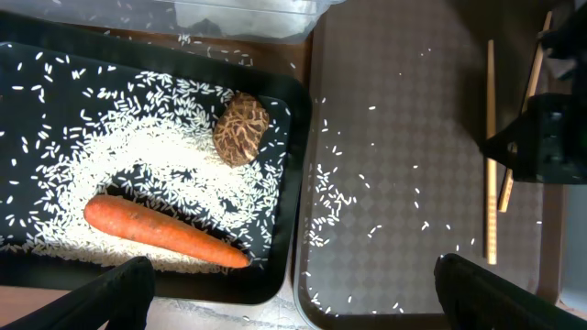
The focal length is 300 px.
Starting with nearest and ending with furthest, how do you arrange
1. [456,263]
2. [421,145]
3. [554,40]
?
[456,263] → [554,40] → [421,145]

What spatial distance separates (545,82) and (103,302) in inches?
17.66

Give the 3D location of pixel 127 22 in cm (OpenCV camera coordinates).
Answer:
(-14.7, -12.5, 25.7)

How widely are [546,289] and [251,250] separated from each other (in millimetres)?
333

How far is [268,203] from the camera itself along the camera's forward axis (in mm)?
277

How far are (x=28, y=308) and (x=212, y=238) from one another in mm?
157

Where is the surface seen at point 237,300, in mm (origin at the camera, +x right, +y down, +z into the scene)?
(-47, 108, 238)

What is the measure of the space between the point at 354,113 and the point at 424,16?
133mm

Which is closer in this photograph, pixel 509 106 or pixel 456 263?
pixel 456 263

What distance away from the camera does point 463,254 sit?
1.033ft

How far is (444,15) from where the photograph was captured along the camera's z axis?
12.51 inches

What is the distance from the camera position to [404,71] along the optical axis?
307 millimetres

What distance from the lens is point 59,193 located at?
0.800 ft

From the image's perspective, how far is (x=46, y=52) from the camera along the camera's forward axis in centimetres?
24.5

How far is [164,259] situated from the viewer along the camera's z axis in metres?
0.256

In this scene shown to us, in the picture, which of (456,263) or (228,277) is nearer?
(456,263)

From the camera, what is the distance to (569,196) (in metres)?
0.330

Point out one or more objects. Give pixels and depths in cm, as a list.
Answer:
- black tray [18, 55]: 24.1 cm
